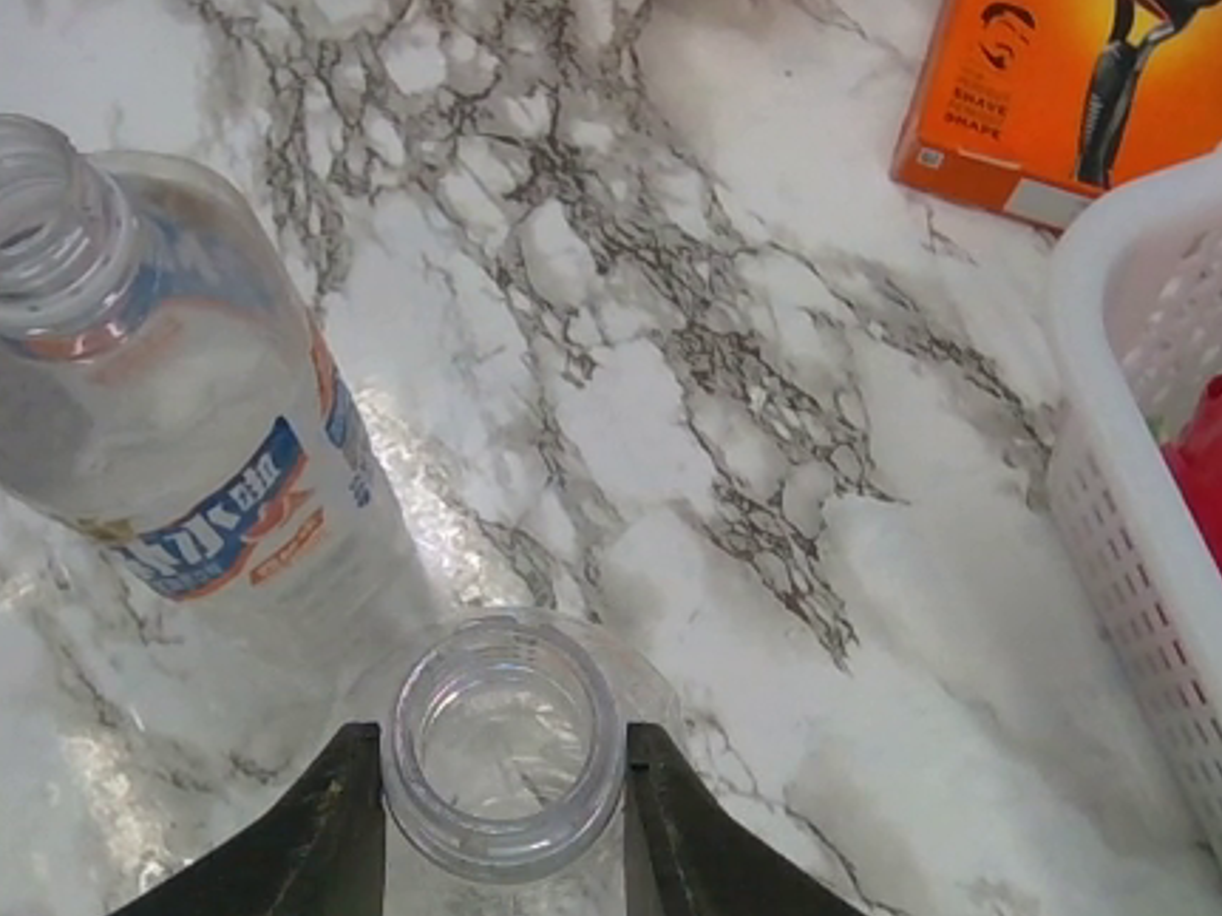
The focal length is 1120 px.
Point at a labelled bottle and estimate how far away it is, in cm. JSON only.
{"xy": [114, 344], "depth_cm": 18.2}
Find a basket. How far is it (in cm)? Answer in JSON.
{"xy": [1206, 267], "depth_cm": 28.1}
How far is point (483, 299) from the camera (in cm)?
37.2
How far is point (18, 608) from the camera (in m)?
0.35
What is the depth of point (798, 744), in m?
0.34
